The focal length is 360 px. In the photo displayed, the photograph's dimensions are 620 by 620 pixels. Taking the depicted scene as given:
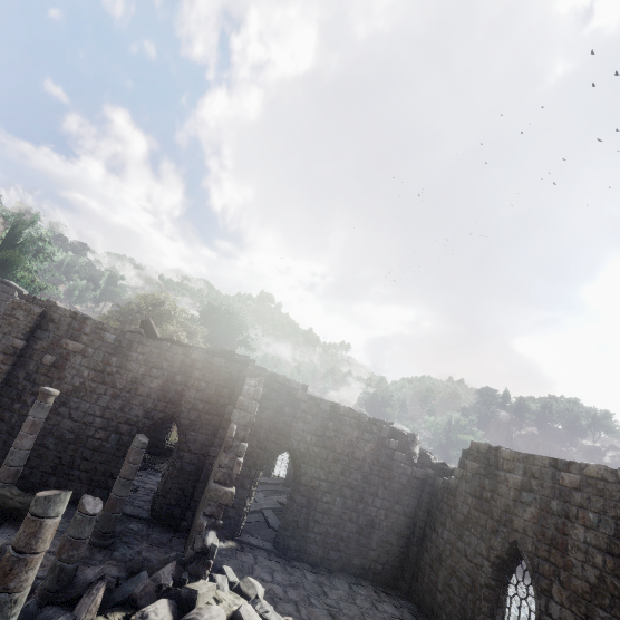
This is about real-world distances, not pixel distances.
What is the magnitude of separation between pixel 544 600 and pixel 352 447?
7.90 metres

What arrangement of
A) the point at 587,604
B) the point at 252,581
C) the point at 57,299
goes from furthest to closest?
1. the point at 57,299
2. the point at 252,581
3. the point at 587,604

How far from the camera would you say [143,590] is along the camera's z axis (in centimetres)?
834

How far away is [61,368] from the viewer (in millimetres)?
14544

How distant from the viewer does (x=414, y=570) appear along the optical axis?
1574cm

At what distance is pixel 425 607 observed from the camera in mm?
14413

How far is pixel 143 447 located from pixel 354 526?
9775mm

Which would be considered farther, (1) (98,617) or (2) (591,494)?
(2) (591,494)

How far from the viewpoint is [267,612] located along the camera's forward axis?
9592mm

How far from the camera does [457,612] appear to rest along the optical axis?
12933 millimetres

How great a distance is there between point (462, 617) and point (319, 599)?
4.88 meters

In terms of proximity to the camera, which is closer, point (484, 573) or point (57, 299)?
point (484, 573)

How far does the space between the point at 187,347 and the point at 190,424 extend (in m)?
3.45

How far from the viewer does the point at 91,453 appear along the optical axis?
559 inches

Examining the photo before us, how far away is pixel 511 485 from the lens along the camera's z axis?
12.5m

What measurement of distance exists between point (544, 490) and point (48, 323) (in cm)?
1925

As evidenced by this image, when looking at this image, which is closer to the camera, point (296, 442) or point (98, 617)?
point (98, 617)

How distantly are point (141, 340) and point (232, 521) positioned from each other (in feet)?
28.1

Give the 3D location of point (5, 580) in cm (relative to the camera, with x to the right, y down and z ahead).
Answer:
(-452, 400, 516)

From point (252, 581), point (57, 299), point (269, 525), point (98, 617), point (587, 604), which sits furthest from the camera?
point (57, 299)

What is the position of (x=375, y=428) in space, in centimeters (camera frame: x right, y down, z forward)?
(301, 560, 1706)

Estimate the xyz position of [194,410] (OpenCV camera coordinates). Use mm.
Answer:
(-5064, 4416, 15412)

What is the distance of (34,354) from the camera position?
14385mm
